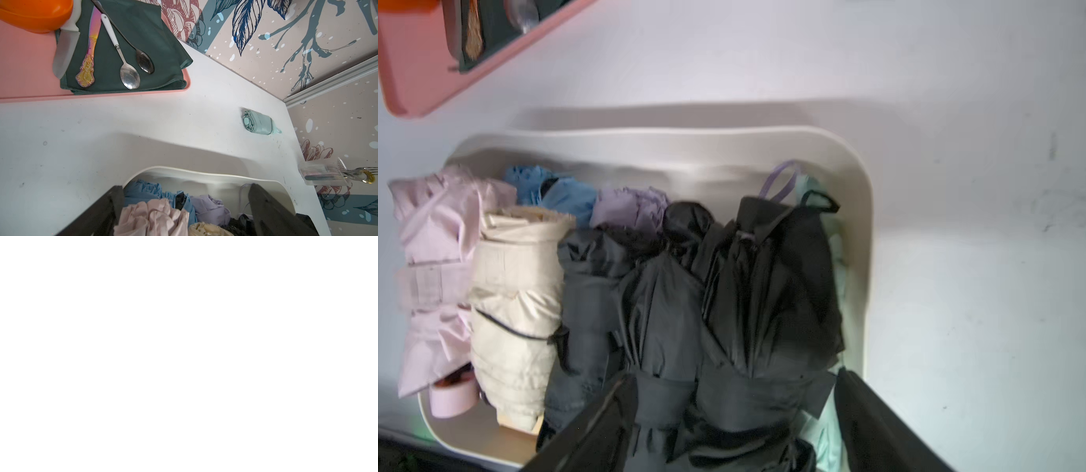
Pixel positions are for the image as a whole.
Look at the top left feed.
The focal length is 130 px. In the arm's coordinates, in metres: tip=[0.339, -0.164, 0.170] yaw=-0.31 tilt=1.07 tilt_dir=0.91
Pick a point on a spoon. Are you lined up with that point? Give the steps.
Spoon: pixel (129, 76)
Spot straight below the gripper: (144, 191)
Error right in the image ≈ -0.049 m
Error up in the image ≈ 0.194 m
Image right, in the arm's axes = (cos(yaw), sin(yaw)) = (cos(-0.31), sin(-0.31)) = (0.952, -0.305)
Image up, in the arm's axes = (-sin(yaw), cos(yaw)) = (0.305, 0.952)
Move = error right × image right + error up × image up = -0.049 × (0.952, -0.305) + 0.194 × (0.305, 0.952) = (0.013, 0.200) m
Target = tip + move = (0.339, -0.164) + (0.013, 0.200) = (0.352, 0.036) m
Distance to move = √(0.013² + 0.200²) = 0.200 m
Lined up (within 0.02 m)? 0.200 ≥ 0.02, so no
